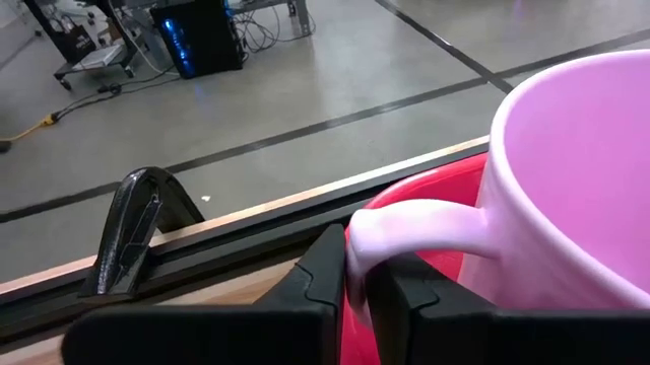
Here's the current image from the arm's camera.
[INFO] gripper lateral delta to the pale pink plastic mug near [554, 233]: Right by 33 mm.
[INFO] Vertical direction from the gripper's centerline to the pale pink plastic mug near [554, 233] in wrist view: Up.
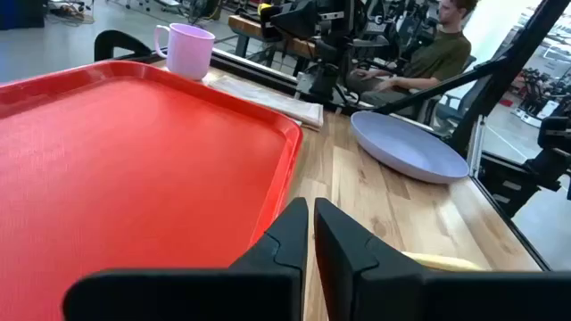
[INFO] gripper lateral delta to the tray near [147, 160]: Left by 175 mm.
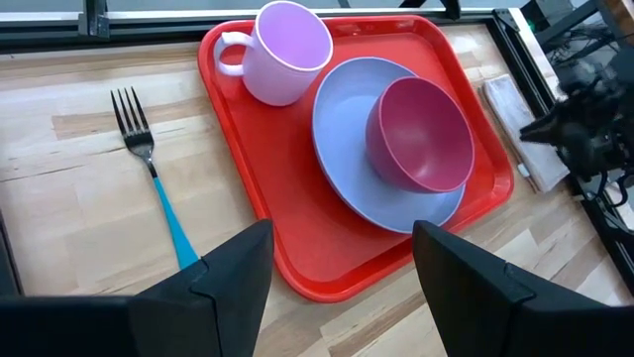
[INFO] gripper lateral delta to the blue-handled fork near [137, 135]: Left by 195 mm.
